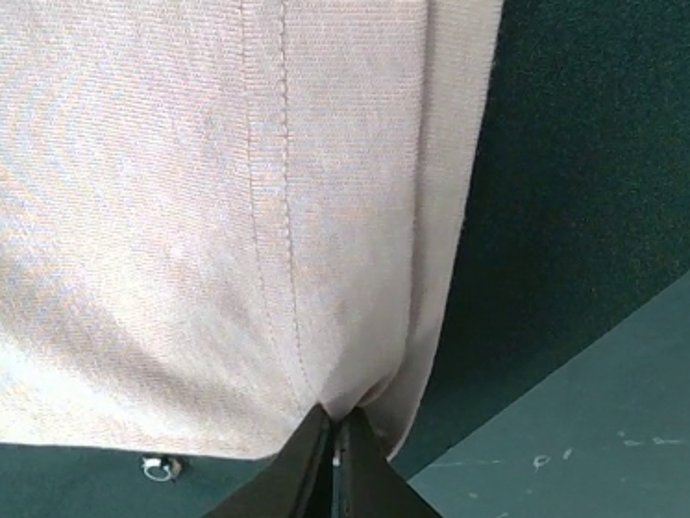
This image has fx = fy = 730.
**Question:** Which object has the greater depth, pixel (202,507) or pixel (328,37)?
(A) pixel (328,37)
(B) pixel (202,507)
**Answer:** (B)

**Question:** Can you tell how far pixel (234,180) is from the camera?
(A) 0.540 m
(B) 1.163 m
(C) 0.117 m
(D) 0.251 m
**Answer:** (C)

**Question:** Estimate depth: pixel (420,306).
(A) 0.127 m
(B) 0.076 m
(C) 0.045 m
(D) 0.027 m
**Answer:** (A)

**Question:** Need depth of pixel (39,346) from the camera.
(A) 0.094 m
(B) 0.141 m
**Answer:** (B)

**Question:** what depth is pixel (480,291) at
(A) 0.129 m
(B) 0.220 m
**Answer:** (A)

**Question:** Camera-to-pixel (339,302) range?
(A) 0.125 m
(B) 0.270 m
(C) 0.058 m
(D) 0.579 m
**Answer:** (A)

